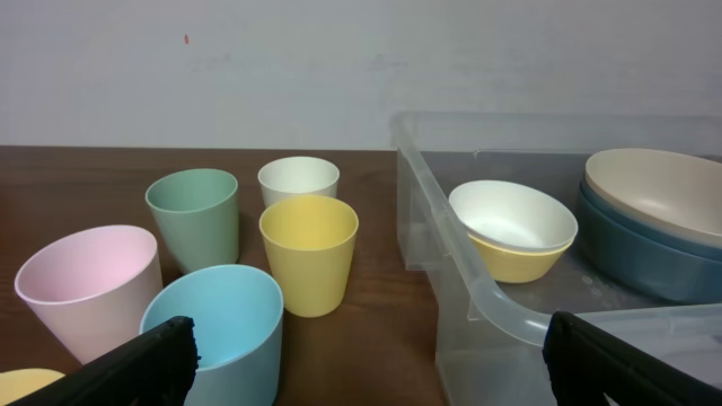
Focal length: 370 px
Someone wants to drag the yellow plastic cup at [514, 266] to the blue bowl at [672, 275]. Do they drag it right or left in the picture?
right

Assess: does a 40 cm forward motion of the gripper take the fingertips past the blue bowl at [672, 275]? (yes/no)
yes

